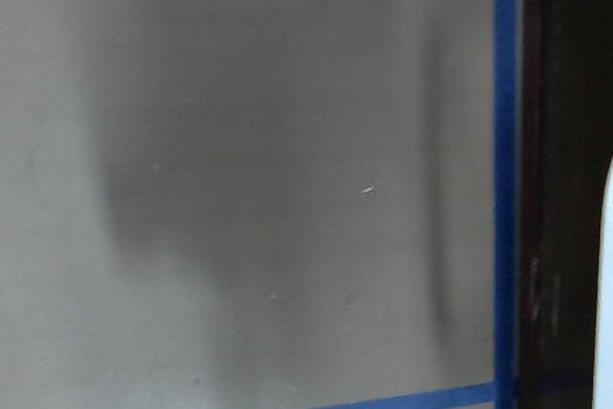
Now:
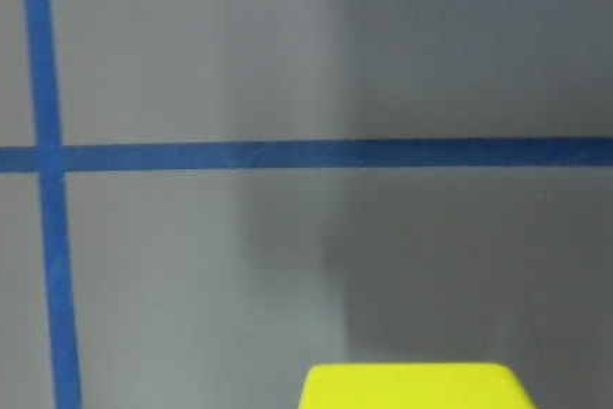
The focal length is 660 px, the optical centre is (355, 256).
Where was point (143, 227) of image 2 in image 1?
out of view
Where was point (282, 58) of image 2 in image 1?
out of view
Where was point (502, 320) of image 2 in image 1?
out of view
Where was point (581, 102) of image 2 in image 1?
out of view
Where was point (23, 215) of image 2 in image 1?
out of view
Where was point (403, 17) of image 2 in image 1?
out of view
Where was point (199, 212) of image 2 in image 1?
out of view
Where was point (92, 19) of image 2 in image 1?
out of view
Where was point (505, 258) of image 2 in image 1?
out of view
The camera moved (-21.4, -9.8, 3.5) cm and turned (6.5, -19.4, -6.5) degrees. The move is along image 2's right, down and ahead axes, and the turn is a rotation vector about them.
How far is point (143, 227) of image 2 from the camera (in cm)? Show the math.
Match in image 1: out of view, so can't triangulate
Estimated depth ≈ 22.9 cm
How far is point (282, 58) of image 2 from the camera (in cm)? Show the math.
Match in image 1: out of view, so can't triangulate
Estimated depth ≈ 21.8 cm
